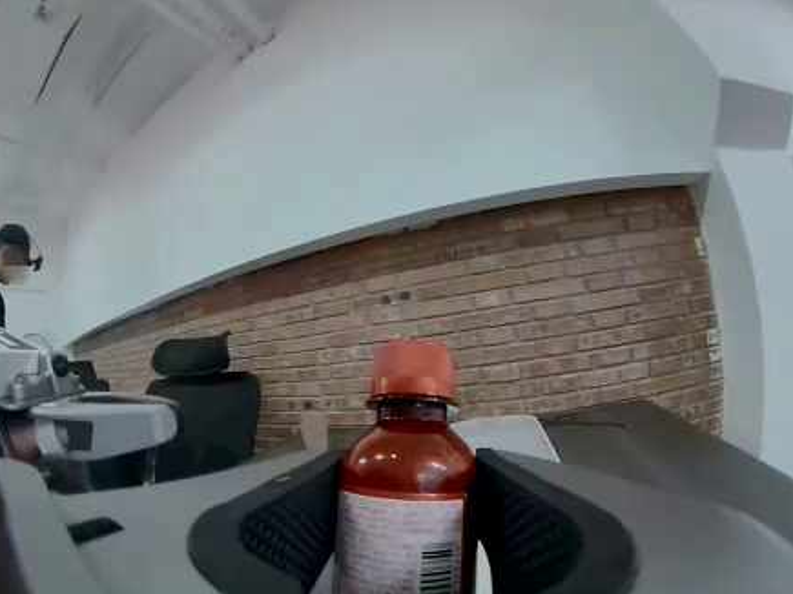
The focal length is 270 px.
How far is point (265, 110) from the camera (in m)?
1.014
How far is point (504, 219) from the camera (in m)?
0.865
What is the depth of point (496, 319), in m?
0.863
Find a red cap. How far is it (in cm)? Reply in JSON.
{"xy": [407, 368], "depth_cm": 9.0}
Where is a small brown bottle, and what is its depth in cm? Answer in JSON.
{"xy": [400, 511], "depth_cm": 6.9}
